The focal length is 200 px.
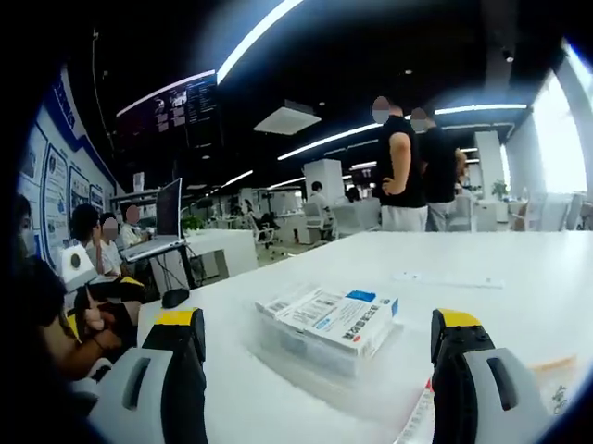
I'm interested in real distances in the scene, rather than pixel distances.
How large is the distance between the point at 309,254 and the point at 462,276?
46.0cm

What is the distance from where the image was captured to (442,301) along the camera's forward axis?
11.86 inches

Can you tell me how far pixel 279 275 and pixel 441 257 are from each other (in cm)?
48.0

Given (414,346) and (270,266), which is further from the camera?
(270,266)

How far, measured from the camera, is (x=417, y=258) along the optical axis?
0.531 meters

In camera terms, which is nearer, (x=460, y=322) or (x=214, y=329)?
(x=460, y=322)

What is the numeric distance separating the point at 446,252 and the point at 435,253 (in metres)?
0.054

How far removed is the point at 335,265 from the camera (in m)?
0.526

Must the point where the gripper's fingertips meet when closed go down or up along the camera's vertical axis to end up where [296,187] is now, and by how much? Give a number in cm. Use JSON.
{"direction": "up", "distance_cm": 106.6}

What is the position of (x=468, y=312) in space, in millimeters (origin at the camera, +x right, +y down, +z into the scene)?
(272, 155, 246)

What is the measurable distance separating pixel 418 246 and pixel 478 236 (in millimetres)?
380

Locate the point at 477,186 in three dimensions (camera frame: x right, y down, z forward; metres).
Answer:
(4.622, -1.129, 4.130)

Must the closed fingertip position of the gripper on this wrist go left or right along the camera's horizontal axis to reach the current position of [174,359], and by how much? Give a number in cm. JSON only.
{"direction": "left", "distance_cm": 6.8}

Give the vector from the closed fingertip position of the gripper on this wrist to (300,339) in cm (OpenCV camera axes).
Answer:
(-3.0, 7.9, 7.6)

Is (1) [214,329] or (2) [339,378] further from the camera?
(1) [214,329]

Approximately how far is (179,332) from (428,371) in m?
0.256

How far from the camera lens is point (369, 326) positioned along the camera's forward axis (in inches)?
7.75

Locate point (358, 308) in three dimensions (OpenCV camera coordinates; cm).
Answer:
(5.3, 10.4, 22.7)

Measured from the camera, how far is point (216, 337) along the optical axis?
0.242m

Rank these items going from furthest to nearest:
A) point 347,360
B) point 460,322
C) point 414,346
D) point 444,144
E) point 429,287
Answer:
point 444,144
point 429,287
point 414,346
point 347,360
point 460,322

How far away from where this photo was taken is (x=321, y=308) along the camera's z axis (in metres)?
0.233

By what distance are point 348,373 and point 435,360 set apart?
16.3cm

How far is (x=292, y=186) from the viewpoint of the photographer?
5.055 metres

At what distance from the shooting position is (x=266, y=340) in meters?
0.246

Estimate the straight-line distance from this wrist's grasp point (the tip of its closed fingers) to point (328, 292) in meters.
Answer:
0.150

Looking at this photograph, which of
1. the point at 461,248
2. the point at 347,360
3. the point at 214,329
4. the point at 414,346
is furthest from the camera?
the point at 461,248

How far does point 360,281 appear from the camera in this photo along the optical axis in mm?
426
